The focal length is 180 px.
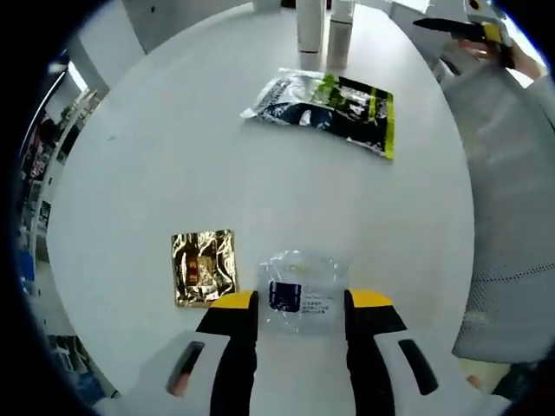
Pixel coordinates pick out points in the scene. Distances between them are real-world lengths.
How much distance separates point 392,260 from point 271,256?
0.312ft

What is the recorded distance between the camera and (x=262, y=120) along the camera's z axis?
16.9 centimetres

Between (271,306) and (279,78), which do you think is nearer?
(271,306)

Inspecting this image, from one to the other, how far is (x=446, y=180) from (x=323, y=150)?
0.467 feet

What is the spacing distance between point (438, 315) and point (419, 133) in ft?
0.655

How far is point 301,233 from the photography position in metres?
0.137

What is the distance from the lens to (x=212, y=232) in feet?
0.454

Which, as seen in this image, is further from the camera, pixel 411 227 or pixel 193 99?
pixel 193 99

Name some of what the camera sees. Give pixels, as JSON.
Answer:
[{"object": "clear sachet", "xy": [300, 291]}]

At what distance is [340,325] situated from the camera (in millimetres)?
117

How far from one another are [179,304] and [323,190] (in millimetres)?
158

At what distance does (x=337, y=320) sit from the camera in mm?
118

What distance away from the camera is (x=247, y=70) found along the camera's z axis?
0.677 ft

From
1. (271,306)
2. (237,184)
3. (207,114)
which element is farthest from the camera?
(207,114)

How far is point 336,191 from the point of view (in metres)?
0.146

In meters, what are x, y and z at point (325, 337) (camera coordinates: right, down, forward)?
(0.022, 0.093, 0.114)

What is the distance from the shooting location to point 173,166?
0.159m

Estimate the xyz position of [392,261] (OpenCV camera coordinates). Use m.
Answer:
(0.077, 0.038, 0.129)
